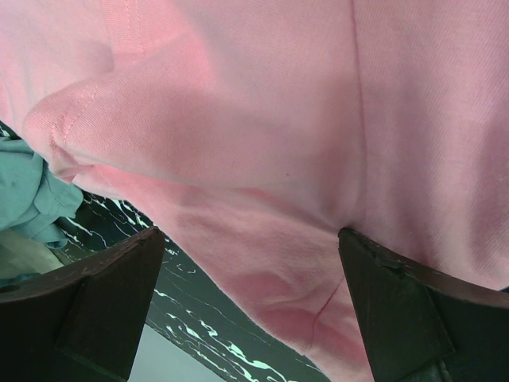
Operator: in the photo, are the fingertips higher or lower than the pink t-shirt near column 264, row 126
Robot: lower
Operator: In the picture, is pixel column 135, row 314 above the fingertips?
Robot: no
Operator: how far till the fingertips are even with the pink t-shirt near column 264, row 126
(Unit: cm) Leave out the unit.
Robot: 2.2
